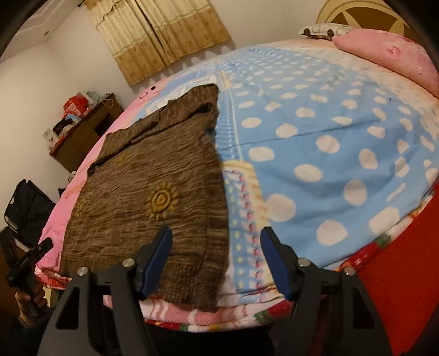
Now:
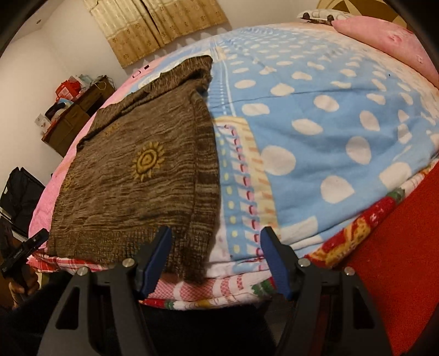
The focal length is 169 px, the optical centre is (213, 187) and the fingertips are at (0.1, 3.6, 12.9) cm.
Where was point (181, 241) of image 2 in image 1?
[195, 277]
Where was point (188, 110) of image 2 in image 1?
[198, 152]
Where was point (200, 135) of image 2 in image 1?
[210, 181]
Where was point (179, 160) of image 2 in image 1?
[192, 204]
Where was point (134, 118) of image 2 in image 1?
[144, 151]
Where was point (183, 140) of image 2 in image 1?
[194, 184]
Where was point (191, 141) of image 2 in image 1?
[202, 186]
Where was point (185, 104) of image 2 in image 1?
[194, 144]
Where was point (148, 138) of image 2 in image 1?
[160, 177]
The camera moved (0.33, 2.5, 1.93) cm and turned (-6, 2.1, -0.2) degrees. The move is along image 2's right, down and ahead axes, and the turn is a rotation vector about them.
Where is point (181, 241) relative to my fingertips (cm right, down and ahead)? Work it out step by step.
In image 1: (195, 277)
Lens distortion: too large to triangulate
Depth by eye: about 11.8 cm
Right of the camera: about -2.4 cm
Down from the camera: about 4.0 cm
From the fingertips = (right, down, depth) - fingertips = (-2.4, 4.0, 11.8) - (0.1, 3.6, 12.9) = (-2.5, 0.4, -1.1) cm
Between the fingers? maybe
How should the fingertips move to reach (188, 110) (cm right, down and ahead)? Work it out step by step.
In image 1: (198, 152)
Lens distortion: too large to triangulate
Depth by eye: about 18.1 cm
Right of the camera: about -3.0 cm
Down from the camera: about -9.0 cm
From the fingertips = (right, down, depth) - fingertips = (-3.0, -9.0, 18.1) - (0.1, 3.6, 12.9) = (-3.1, -12.6, 5.2) cm
Between the fingers? no
